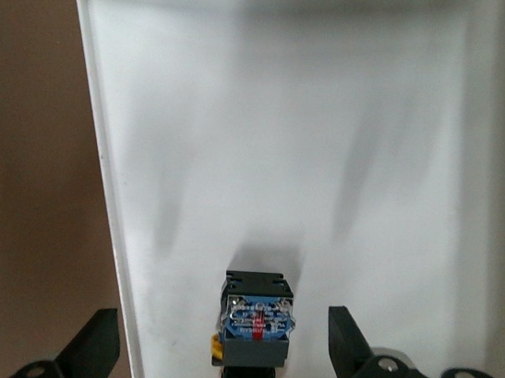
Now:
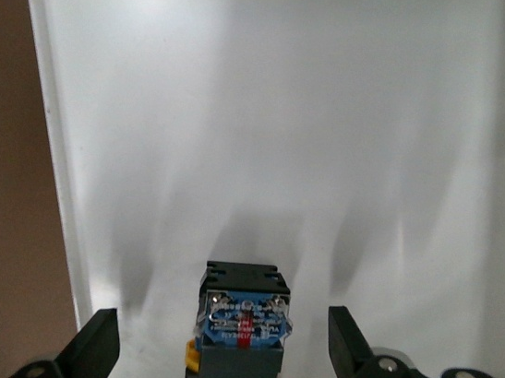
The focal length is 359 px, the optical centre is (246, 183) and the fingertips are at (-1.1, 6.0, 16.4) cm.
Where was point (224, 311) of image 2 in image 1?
[242, 311]
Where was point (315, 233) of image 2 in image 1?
[313, 246]
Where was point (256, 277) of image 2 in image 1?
[266, 283]
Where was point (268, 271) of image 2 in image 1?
[275, 278]
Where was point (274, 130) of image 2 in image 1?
[276, 165]
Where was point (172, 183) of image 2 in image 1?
[197, 209]
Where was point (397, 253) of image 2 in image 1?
[381, 258]
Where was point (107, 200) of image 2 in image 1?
[146, 224]
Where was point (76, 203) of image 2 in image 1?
[121, 227]
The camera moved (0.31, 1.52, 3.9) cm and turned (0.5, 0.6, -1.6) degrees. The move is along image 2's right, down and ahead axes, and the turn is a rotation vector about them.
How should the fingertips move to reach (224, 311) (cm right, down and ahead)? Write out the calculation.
Match in image 1: (242, 311)
Lens distortion: small
Without the rotation = (242, 311) rotated by (-0.5, -0.6, 1.6) degrees = (235, 314)
Shift in x = 235 − 224 = 11 px
Pixels from centre = 235 − 246 = -11 px
Depth = (focal length × move right − pixels from centre × move ahead) / shift = (359 × 0.31 − (-11) × 3.9) / 11 = (111.29 − (-42.9)) / 11 = 154.19 / 11 = 14.0 cm
Right of the camera = (x − centre x) × depth / focal length = (224 − 246) × 14.0 / 359 = -0.9 cm
Down from the camera = (y − centre y) × depth / focal length = (311 − 183) × 14.0 / 359 = 5.0 cm
Offset = (right, down, depth) − fingertips = (-0.9, 5.0, 14.0) − (-1.1, 6.0, 16.4) = (0.2, -1.0, -2.4) cm
Between the fingers? maybe
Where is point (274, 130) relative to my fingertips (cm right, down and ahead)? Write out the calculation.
Match in image 1: (276, 165)
Lens distortion: small
Without the rotation = (276, 165) rotated by (-0.5, -0.6, 1.6) degrees = (273, 169)
Shift in y = 169 − 130 = 39 px
Pixels from centre = 169 − 183 = -14 px
Depth = (focal length × move down − pixels from centre × move ahead) / shift = (359 × 1.52 − (-14) × 3.9) / 39 = (545.68 − (-54.6)) / 39 = 600.28 / 39 = 15.4 cm
Right of the camera = (x − centre x) × depth / focal length = (274 − 246) × 15.4 / 359 = 1.2 cm
Down from the camera = (y − centre y) × depth / focal length = (130 − 183) × 15.4 / 359 = -2.3 cm
Offset = (right, down, depth) − fingertips = (1.2, -2.3, 15.4) − (-1.1, 6.0, 16.4) = (2.3, -8.3, -1.0) cm
Between the fingers? no
